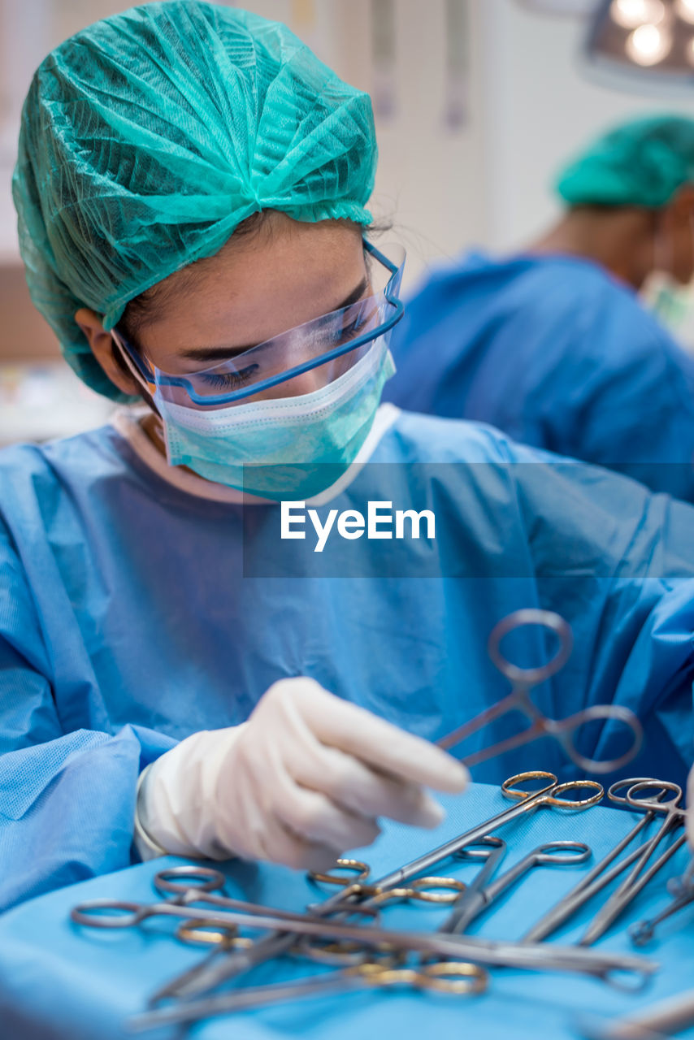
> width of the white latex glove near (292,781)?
8.4 cm
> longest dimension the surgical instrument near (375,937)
23.2 cm
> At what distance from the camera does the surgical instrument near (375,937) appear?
56.8 cm
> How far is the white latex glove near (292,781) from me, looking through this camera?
63.3 cm
